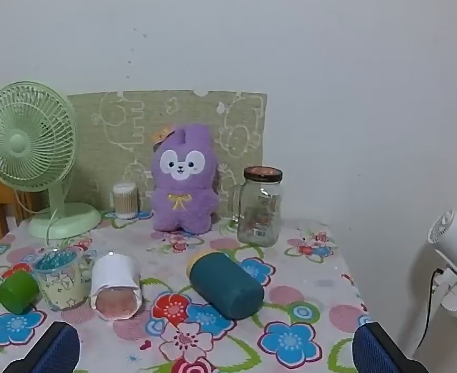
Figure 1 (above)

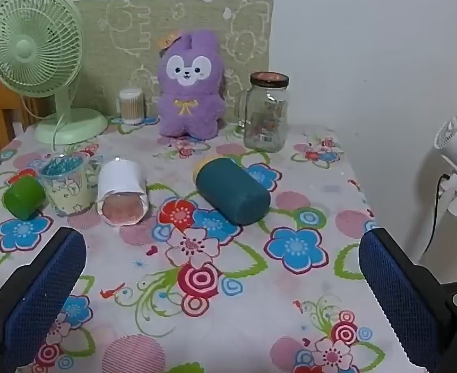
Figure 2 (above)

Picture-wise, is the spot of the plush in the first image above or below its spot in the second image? below
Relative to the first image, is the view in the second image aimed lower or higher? lower
